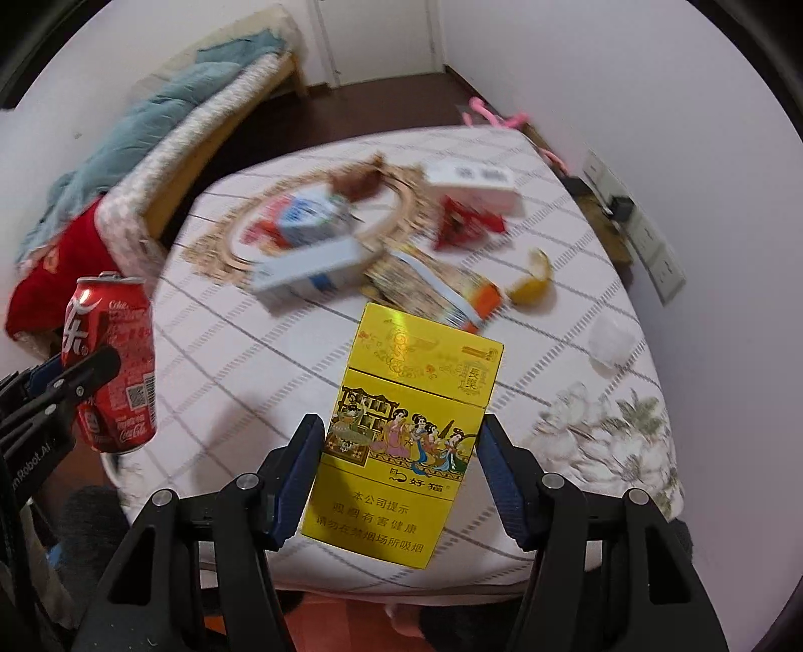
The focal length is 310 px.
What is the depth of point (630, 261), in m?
0.508
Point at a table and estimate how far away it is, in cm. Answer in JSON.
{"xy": [241, 361], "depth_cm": 25.4}
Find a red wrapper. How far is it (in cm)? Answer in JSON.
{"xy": [464, 226], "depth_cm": 25.9}
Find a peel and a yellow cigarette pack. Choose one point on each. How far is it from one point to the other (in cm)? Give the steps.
Peel: at (535, 281), depth ≈ 22.0 cm
Yellow cigarette pack: at (407, 442), depth ≈ 10.4 cm
Difference across the image ≈ 13.0 cm
Depth difference = 22.0 - 10.4 = 11.6 cm
Distance = √(difference across the image² + depth difference²) = √(13.0² + 11.6²) = 17.4 cm
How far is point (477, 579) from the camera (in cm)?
16.0
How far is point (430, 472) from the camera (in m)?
0.102
